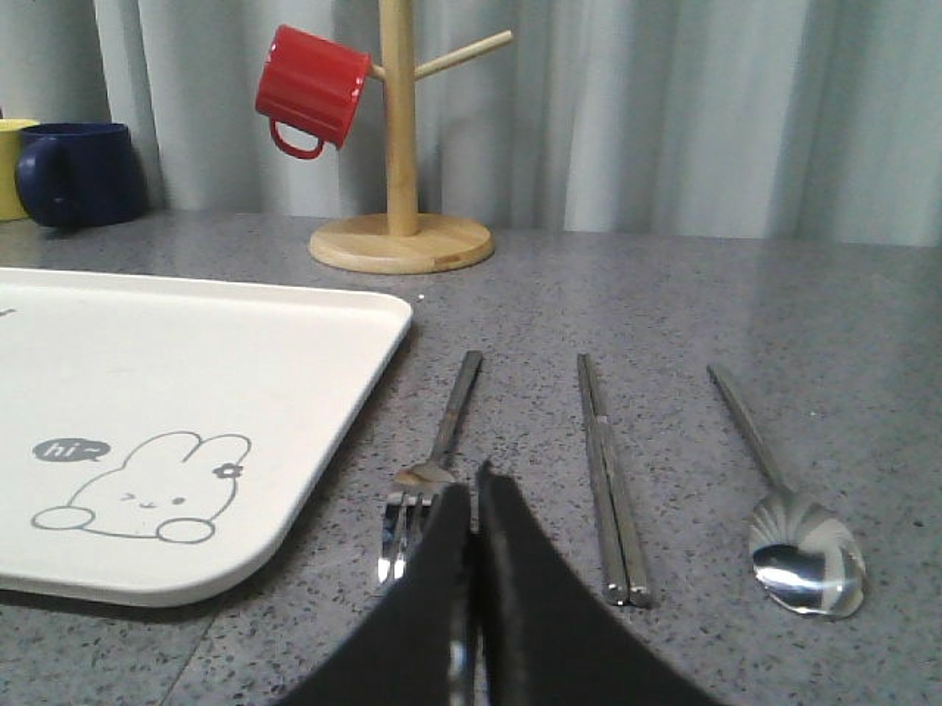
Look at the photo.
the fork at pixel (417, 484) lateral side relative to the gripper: left
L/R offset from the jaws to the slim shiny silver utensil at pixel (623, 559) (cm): right 4.9
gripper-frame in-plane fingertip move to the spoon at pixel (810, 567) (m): right 0.109, down 0.084
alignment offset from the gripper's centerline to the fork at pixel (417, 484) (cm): left 2.2, down 7.2
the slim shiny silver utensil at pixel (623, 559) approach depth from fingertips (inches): 4.2
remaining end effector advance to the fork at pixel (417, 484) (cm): 12.9
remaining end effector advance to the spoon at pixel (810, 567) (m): 0.100
